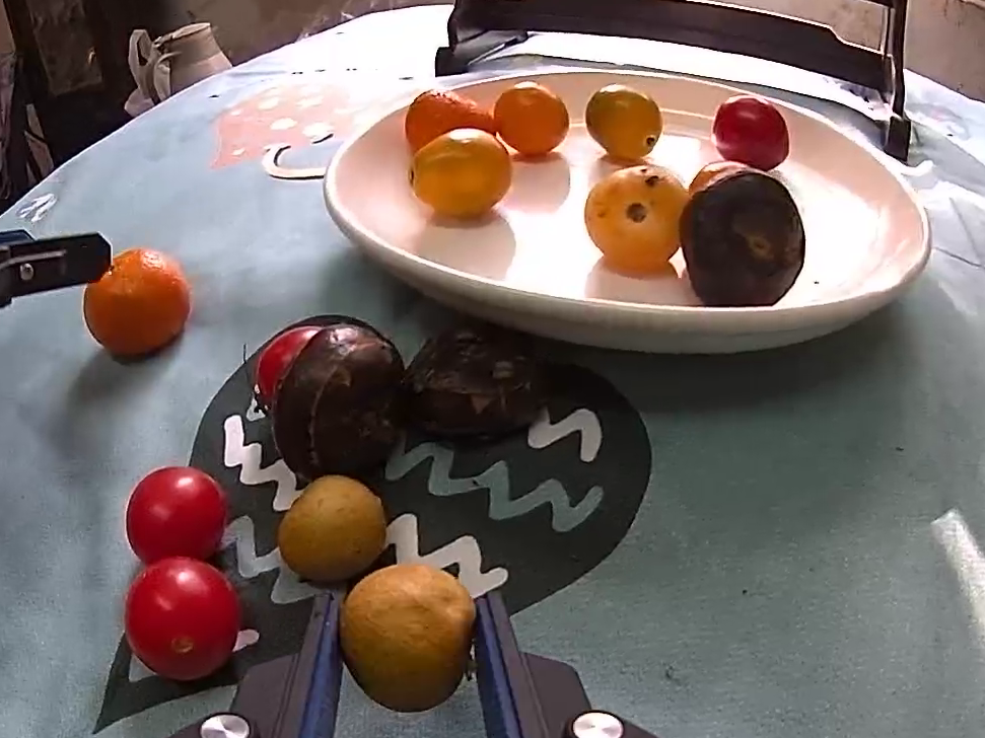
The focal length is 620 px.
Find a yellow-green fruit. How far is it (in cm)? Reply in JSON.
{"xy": [407, 618], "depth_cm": 10.6}
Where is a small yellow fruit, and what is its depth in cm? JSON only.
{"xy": [463, 170], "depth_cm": 22.4}
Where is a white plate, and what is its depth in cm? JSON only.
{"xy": [524, 267], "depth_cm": 21.8}
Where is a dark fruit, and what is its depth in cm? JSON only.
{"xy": [739, 225], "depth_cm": 16.6}
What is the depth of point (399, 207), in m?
0.256
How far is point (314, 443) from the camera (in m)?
0.159
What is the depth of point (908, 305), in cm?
18.4
